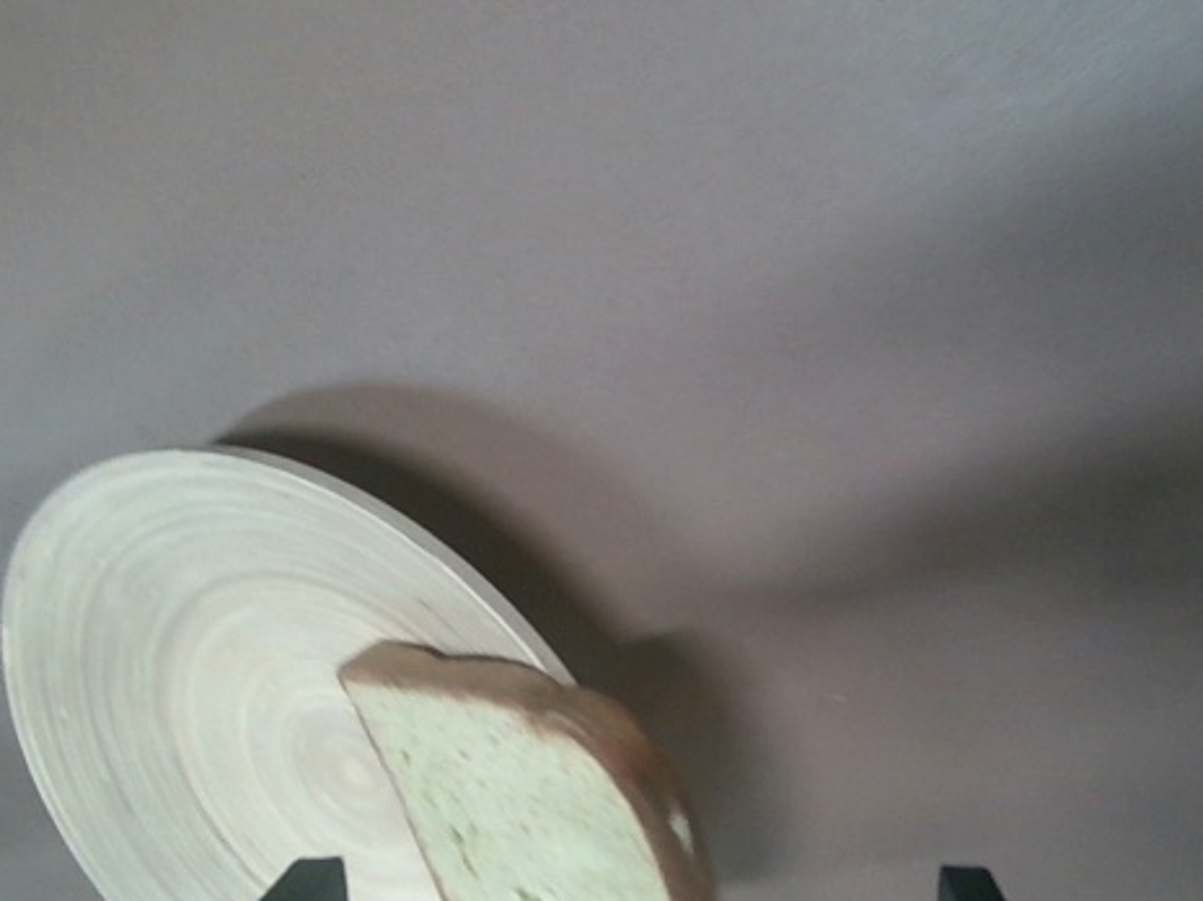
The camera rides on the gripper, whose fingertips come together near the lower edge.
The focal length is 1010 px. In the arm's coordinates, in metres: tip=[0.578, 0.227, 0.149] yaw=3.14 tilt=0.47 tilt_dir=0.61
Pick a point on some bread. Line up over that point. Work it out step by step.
Bread: at (547, 811)
Going straight down, the gripper lands at: (874, 545)
Gap right in the picture ≈ -0.085 m
Gap up in the picture ≈ -0.079 m
Picture right, in the arm's axes = (cos(yaw), sin(yaw)) = (cos(3.14), sin(3.14)) = (-1.000, 0.002)
Picture up, in the arm's axes = (-sin(yaw), cos(yaw)) = (-0.002, -1.000)
Move = gap right × picture right + gap up × picture up = -0.085 × (-1.000, 0.002) + (-0.079) × (-0.002, -1.000) = (0.085, 0.079) m
Goal = tip + move = (0.578, 0.227) + (0.085, 0.079) = (0.663, 0.306) m
Length of the move = √(0.085² + 0.079²) = 0.116 m
Lined up to begin with (within 0.02 m)? 0.116 ≥ 0.02, so no
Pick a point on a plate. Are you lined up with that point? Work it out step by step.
Plate: at (190, 591)
Going straight down, the gripper lands at: (874, 545)
Gap right in the picture ≈ -0.260 m
Gap up in the picture ≈ -0.047 m
Picture right, in the arm's axes = (cos(yaw), sin(yaw)) = (cos(3.14), sin(3.14)) = (-1.000, 0.002)
Picture up, in the arm's axes = (-sin(yaw), cos(yaw)) = (-0.002, -1.000)
Move = gap right × picture right + gap up × picture up = -0.260 × (-1.000, 0.002) + (-0.047) × (-0.002, -1.000) = (0.260, 0.046) m
Goal = tip + move = (0.578, 0.227) + (0.260, 0.046) = (0.838, 0.273) m
Length of the move = √(0.260² + 0.046²) = 0.264 m
Lined up (within 0.02 m)? 0.264 ≥ 0.02, so no
